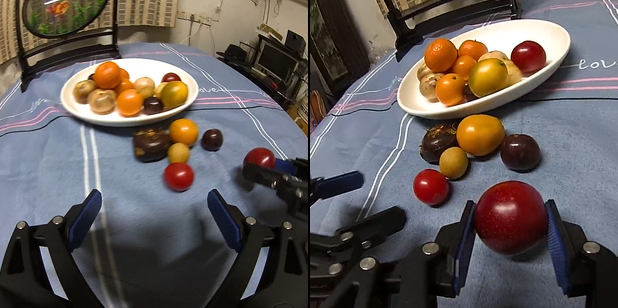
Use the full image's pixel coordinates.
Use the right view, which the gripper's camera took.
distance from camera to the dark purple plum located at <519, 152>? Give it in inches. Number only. 6.4
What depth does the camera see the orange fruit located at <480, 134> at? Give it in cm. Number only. 18.2
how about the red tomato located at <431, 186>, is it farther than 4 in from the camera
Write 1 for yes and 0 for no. 1
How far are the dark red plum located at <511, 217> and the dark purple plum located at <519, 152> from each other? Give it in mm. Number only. 76
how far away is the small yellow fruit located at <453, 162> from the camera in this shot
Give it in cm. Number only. 18.7
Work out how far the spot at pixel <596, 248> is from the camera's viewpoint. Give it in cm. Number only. 6.5
